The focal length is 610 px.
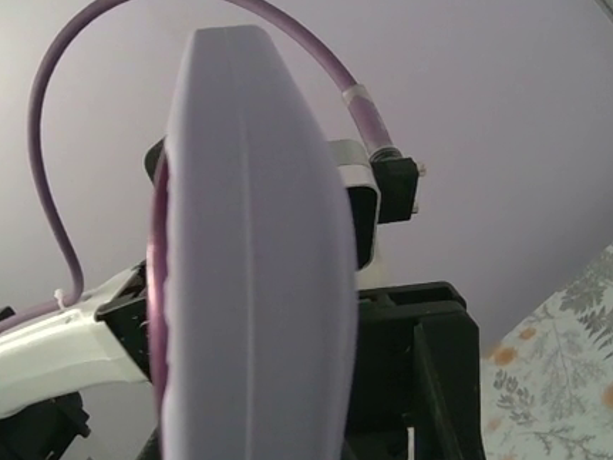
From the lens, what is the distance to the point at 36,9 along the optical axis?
0.71m

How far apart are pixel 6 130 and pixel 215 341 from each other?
2.563 feet

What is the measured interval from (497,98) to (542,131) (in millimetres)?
76

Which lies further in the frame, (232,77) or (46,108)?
(46,108)

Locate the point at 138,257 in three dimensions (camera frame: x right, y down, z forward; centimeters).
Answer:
(-22.3, 3.6, 78.9)

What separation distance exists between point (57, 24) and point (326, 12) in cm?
33.3

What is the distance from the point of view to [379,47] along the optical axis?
78.1cm

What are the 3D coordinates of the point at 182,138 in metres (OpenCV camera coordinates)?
(-0.014, -0.010, 0.066)

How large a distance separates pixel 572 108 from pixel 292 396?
0.86 m

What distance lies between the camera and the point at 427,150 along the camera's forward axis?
816mm

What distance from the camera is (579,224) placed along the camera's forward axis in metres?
0.86

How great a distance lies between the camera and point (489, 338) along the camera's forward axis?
2.895 ft

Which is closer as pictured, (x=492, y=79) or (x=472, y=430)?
(x=472, y=430)

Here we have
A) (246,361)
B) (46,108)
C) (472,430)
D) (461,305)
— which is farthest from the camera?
(46,108)

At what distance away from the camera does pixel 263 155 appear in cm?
6.5

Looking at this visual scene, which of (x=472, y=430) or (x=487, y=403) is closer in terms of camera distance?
(x=472, y=430)

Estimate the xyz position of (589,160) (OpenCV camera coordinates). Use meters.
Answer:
(0.371, -0.093, 0.849)

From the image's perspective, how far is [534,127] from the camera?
32.67 inches

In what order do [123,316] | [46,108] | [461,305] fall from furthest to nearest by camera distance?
1. [46,108]
2. [123,316]
3. [461,305]

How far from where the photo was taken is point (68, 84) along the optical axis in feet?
2.40

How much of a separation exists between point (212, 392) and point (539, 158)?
84.7cm

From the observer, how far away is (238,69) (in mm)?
71

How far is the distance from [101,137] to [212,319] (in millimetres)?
747
